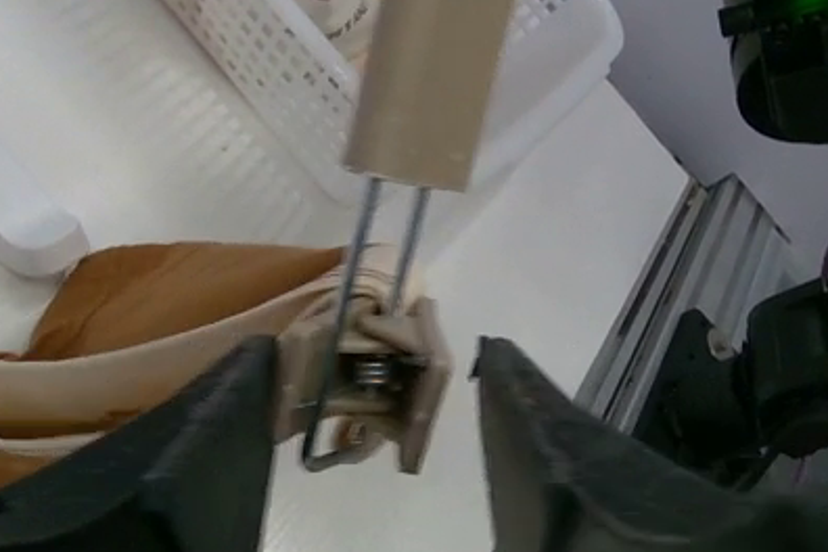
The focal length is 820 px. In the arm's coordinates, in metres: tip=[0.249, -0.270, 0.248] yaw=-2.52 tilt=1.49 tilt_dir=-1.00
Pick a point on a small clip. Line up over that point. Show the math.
Small clip: at (402, 354)
Going straight down, the gripper lands at: (379, 349)
Gap right in the image ≈ 0.004 m
Gap up in the image ≈ 0.000 m
Image right, in the arm's axes = (cos(yaw), sin(yaw)) = (cos(-2.52), sin(-2.52)) = (-0.813, -0.582)
Image up, in the arm's axes = (-sin(yaw), cos(yaw)) = (0.582, -0.813)
Move = gap right · image right + gap up · image up = 0.004 · (-0.813, -0.582) + 0.000 · (0.582, -0.813) = (-0.003, -0.002) m
Target = tip + move = (0.249, -0.270) + (-0.003, -0.002) = (0.246, -0.272) m
Length of the move = √((-0.003)² + (-0.002)²) = 0.004 m
Lined up before moving (within 0.02 m)? 0.004 < 0.02, so yes
